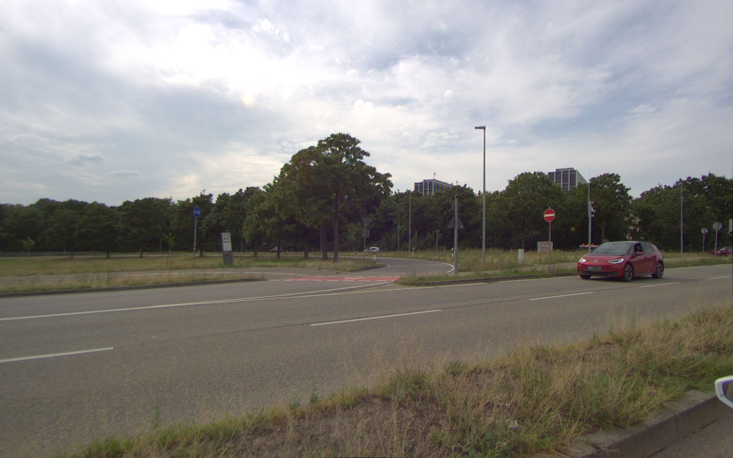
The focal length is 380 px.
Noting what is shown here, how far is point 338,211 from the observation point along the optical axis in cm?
3730

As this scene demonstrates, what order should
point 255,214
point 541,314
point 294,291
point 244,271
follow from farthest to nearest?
point 255,214
point 244,271
point 294,291
point 541,314

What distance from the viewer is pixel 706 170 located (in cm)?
6227

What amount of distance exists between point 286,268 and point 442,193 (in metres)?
49.8

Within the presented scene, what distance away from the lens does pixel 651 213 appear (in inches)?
2352

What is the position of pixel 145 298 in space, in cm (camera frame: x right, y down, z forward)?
(-591, 169, 990)

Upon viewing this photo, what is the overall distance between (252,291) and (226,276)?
5.67 metres

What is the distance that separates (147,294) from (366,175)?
20701mm

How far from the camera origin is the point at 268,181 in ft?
176

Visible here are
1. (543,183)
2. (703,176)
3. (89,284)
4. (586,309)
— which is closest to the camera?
(586,309)

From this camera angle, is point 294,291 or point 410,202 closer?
point 294,291

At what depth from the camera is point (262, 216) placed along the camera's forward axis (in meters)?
53.1

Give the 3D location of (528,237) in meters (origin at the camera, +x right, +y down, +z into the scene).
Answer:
(28.51, 0.96, 67.41)

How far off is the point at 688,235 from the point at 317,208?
198 ft

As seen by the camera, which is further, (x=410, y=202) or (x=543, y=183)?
(x=543, y=183)

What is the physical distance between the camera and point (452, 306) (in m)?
8.35

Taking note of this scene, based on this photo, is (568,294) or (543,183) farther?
(543,183)

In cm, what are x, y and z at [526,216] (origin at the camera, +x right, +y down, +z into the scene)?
(2628, -248, 6300)

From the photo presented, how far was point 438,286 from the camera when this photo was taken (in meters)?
12.2

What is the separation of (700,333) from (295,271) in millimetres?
17232

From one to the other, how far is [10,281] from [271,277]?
8657 millimetres

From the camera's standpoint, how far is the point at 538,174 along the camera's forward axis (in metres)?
57.4

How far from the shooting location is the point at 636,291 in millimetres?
10697
